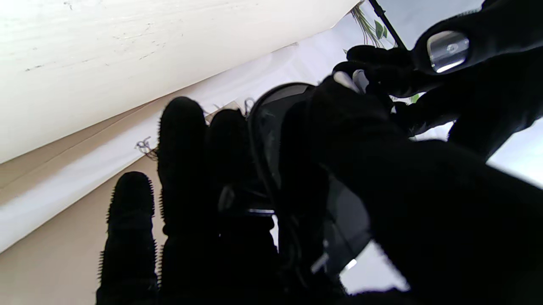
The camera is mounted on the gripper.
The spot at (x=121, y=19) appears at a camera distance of 223 millimetres.
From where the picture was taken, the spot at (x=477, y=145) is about 133 millimetres away.
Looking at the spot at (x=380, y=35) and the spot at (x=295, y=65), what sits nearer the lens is the spot at (x=295, y=65).
